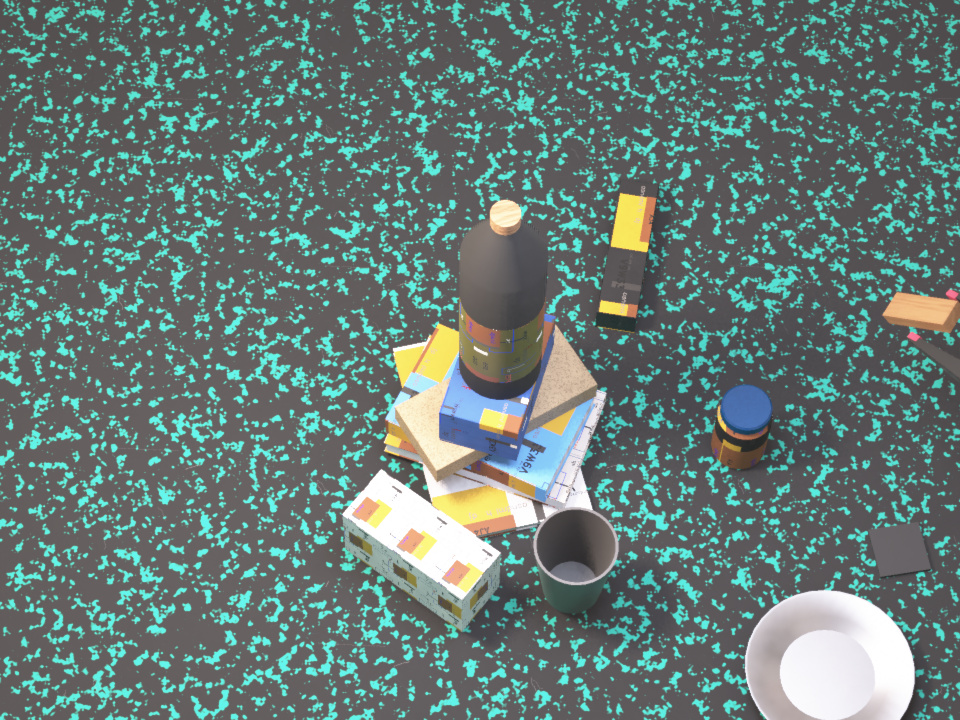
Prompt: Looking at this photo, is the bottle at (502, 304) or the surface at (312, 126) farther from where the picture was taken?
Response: The surface at (312, 126)

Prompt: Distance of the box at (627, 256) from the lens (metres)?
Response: 2.97 m

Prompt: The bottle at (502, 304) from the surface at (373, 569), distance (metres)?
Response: 0.42 m

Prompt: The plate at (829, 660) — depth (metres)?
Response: 2.78 m

